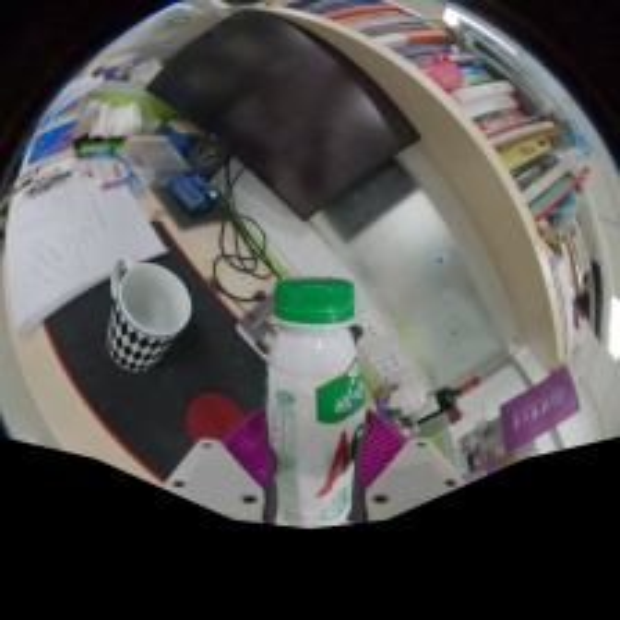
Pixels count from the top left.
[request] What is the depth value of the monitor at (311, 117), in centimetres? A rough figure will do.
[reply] About 37 centimetres from the camera.
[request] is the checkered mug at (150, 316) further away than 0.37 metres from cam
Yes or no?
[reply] No
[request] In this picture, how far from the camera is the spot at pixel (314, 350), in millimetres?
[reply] Roughly 94 millimetres from the viewpoint.
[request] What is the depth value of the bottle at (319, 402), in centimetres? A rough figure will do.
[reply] 9 centimetres, roughly.
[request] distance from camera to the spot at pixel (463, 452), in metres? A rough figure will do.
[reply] Approximately 0.42 metres.
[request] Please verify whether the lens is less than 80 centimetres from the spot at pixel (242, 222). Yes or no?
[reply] Yes
